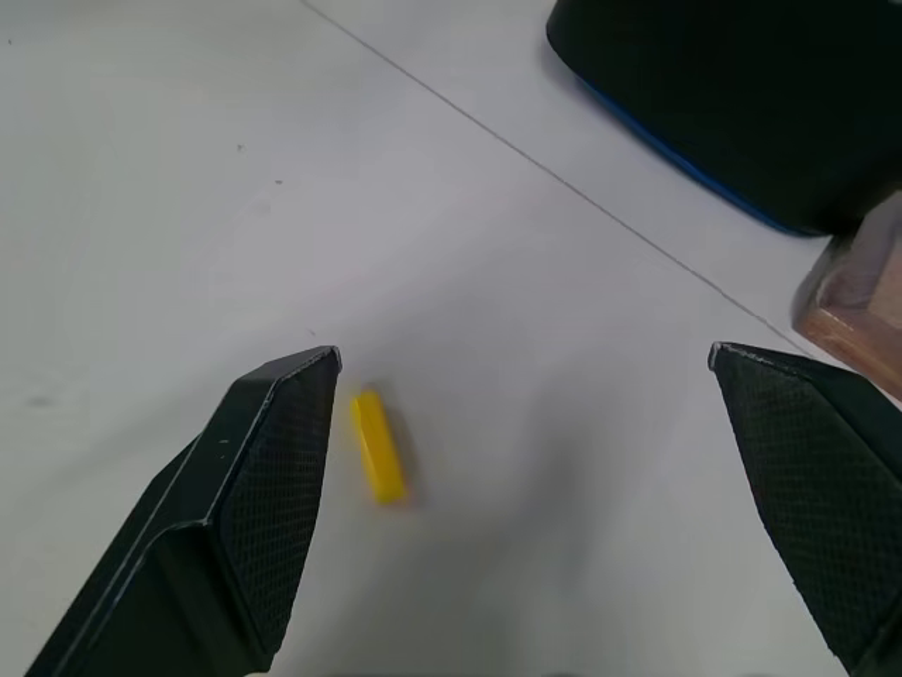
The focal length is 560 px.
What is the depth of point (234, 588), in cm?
6.2
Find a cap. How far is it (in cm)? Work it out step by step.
Location: (375, 446)
Endpoints: (361, 450), (397, 442)
Span in the image = √((397 − 361)² + (450 − 442)²) = 37 px
Real span ≈ 1.2 cm
Distance from the camera = focal length × real span ÷ span in the image = 560 × 1.2 ÷ 37 = 18.2 cm
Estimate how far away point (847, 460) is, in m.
0.068
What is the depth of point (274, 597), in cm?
7.0
